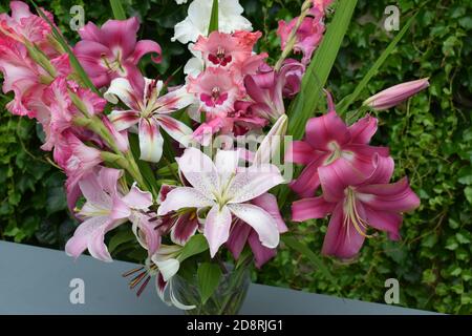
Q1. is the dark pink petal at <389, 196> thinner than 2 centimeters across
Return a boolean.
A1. False

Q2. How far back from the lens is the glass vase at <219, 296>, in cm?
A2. Around 193.8 centimeters

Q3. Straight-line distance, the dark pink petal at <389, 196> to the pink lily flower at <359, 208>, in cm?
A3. Around 5.6 centimeters

